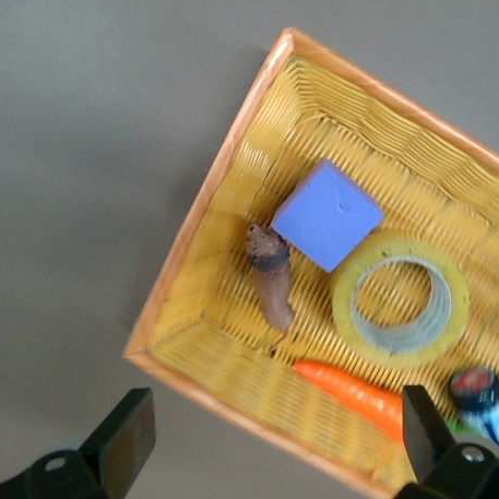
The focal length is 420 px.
Assuming grippers parked at each side edge of the image and the closer one picks things up, will the left gripper pick up the tape?
A) no
B) yes
Answer: A)
Which side edge, right or left, would the yellow wicker tray at x=443, y=190 leave the frame through if it took the longest horizontal path out?
A) left
B) right
Answer: A)
Someone named the side of the tape that the purple cube at x=328, y=215 is on and got it wrong. Which side did they name, right or left?
A) left
B) right
Answer: B)
Which way does the carrot travel if it's shoved outward, away from the photo's middle, left or right?
A) left
B) right
Answer: B)
Someone who gets it right says the carrot is on which side of the gripper in the camera view, left or right?
A) left
B) right
Answer: B)
